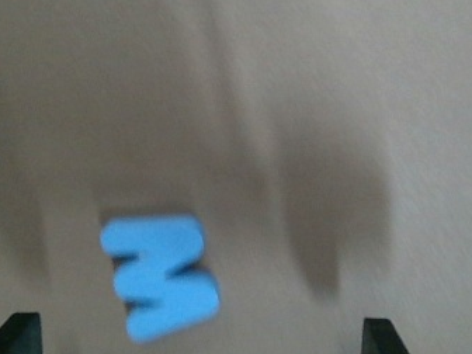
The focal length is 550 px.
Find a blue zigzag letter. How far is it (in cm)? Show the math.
Pixel: (172, 298)
Endpoints: (146, 217), (179, 329)
Size in the image = √((179 − 146)² + (329 − 217)²) = 117 px
Physical size ≈ 3.8 cm
Distance = focal length × physical size ÷ size in the image = 550 × 3.8 ÷ 117 = 17.9 cm
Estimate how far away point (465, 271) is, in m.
0.169
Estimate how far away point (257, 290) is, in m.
0.174
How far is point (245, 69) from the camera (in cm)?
16.2
